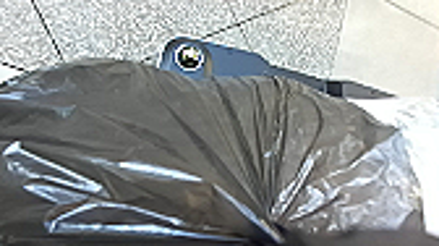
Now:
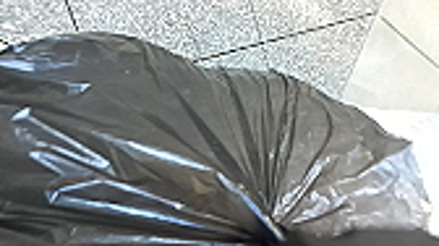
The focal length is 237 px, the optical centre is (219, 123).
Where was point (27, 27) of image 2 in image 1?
[0, 38]
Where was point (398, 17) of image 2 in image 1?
out of view
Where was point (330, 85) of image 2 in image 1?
[318, 55]
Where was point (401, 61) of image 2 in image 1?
[388, 23]
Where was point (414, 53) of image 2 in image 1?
[400, 14]
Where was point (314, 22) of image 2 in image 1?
out of view
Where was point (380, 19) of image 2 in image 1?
out of view
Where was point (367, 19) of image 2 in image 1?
out of view
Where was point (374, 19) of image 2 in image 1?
out of view
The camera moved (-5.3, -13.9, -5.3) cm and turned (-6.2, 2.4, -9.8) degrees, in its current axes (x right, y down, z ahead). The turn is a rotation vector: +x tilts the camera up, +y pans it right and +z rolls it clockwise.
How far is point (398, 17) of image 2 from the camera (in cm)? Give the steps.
Match in image 1: out of view, so can't triangulate
Depth ≈ 107.6 cm
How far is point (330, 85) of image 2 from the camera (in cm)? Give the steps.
Match in image 1: (318, 55)
Lens distortion: small
Without the rotation = (318, 55) rotated by (6.2, -2.4, 9.8) degrees = (322, 45)
Parallax in y = 45 - 85 = -40 px
Pixels from centre = 45 - 123 = -78 px
Depth = (focal length · move down - pixels from centre · move ahead) / parallax = (237 · (-13.9) - (-78) · (-5.3)) / (-40) = (-3294.3 - 413.4) / (-40) = -3707.7 / (-40) = 92.7 cm
